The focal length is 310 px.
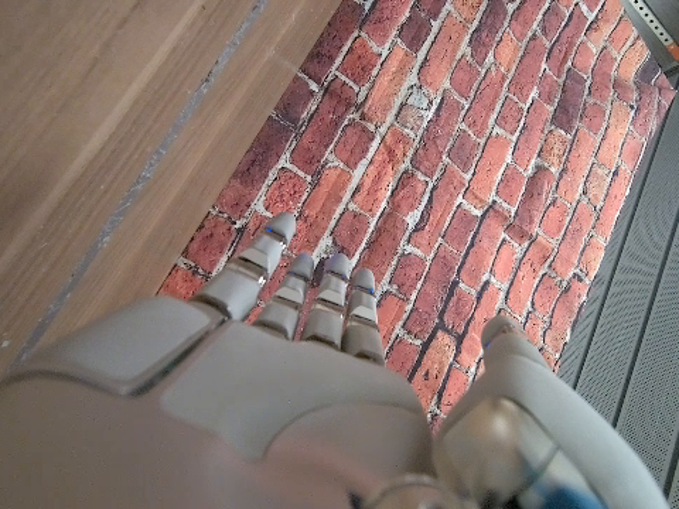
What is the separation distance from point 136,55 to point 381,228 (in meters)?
0.474

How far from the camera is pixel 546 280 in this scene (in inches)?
27.95

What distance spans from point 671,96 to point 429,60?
2.647 ft

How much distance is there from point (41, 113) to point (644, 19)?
277.3 centimetres

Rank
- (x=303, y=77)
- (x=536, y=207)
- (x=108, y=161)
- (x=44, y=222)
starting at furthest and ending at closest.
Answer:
(x=536, y=207)
(x=303, y=77)
(x=108, y=161)
(x=44, y=222)

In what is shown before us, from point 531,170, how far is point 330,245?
0.511m

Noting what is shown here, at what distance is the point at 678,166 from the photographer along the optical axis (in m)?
1.446

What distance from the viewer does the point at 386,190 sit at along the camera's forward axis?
638 millimetres

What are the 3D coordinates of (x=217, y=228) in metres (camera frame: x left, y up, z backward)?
(0.205, 0.040, -0.559)

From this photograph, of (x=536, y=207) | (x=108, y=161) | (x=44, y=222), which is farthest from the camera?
(x=536, y=207)

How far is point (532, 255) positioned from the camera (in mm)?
703

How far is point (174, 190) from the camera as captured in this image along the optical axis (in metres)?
0.380

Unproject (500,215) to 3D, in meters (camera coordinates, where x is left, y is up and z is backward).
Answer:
(-0.368, 0.081, -0.689)

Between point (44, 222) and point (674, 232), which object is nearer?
point (44, 222)

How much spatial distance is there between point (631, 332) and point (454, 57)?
52.93 inches

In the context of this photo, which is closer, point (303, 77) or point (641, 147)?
point (303, 77)

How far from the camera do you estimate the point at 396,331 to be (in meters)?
0.624

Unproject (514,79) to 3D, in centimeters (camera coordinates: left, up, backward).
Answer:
(-42.7, 39.1, -74.2)

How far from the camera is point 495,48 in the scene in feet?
2.413

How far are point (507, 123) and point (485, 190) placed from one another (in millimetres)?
168

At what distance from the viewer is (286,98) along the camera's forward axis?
0.602 metres

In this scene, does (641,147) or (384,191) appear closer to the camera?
(384,191)

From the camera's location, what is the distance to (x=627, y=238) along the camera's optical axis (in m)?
1.470
